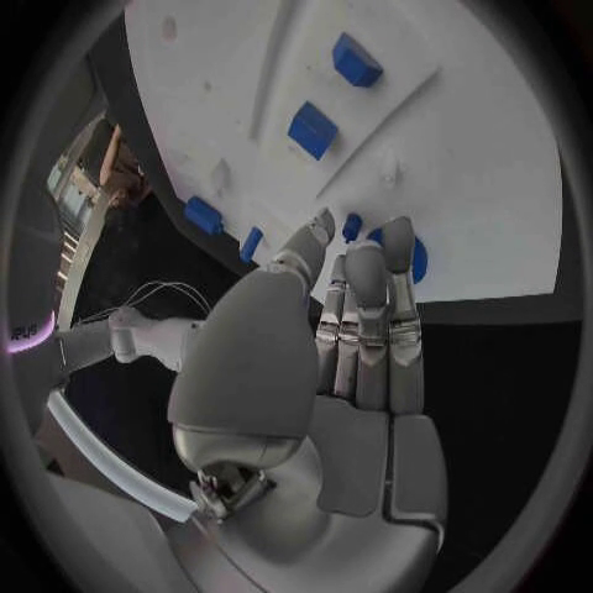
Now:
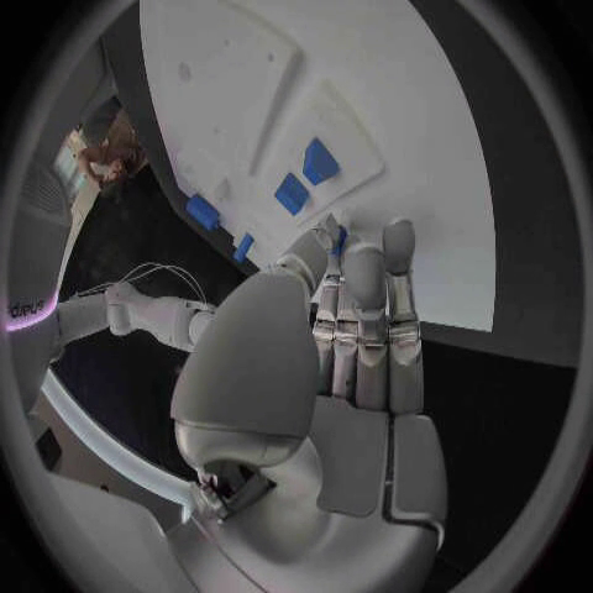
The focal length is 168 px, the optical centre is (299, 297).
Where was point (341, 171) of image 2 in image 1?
[384, 74]
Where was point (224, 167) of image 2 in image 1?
[219, 139]
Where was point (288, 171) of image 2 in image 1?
[304, 100]
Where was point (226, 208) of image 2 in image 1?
[227, 202]
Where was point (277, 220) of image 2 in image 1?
[290, 195]
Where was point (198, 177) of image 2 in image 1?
[191, 166]
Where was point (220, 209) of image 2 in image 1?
[221, 206]
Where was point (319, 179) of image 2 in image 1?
[359, 75]
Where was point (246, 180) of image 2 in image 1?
[247, 149]
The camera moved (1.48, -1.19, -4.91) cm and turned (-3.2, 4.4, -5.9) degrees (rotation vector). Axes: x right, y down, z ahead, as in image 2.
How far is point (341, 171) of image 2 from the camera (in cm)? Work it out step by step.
In image 1: (384, 74)
Lens distortion: too large to triangulate
Depth by eye ≈ 9.0 cm
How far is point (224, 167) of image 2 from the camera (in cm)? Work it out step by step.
In image 1: (219, 139)
Lens distortion: too large to triangulate
Depth by eye ≈ 15.2 cm
